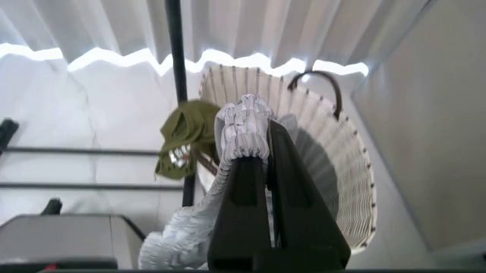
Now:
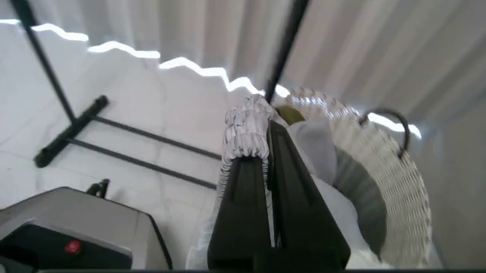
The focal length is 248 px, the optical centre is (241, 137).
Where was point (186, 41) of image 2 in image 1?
[90, 28]
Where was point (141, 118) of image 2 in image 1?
[64, 134]
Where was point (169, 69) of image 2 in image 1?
[84, 67]
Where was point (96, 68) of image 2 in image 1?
out of view
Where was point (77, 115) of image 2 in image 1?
out of view
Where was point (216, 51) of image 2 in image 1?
[131, 31]
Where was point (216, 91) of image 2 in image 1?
[146, 80]
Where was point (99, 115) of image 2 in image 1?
[9, 145]
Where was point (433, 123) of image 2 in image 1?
[377, 56]
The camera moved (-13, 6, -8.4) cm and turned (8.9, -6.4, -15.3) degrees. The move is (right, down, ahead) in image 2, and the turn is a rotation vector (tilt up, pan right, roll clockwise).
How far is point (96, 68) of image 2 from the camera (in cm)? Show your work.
Match in image 1: out of view, so can't triangulate
Depth: about 132.2 cm
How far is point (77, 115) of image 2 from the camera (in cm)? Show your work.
Match in image 1: out of view, so can't triangulate
Depth: about 110.8 cm
